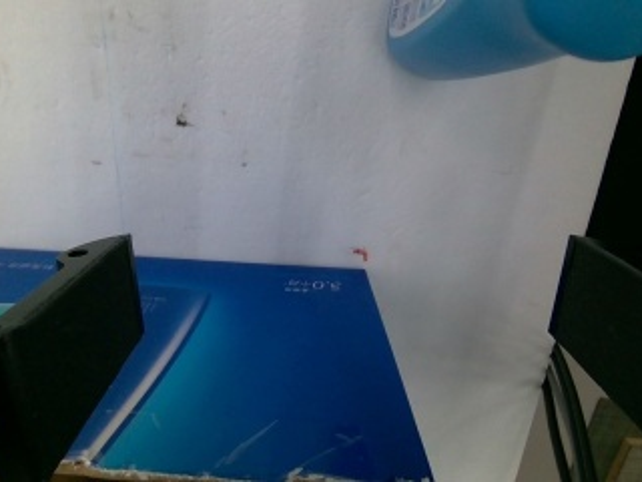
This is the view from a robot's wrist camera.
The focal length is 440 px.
I need the actual distance from the point at (324, 284) to the bottle at (524, 35), not the on-screen one. (in cm)
Answer: 18 centimeters
The point at (324, 284) is how far from the camera? (in cm)
Answer: 26 centimeters
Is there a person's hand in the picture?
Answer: No, there is no hand in view.
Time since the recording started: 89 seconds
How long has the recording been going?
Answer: It has been going for 89 seconds.
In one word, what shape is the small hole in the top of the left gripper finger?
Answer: Round
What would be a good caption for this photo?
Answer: Two black gripper fingers reach over a white surface with a scuffed blue box and a light blue container on it.
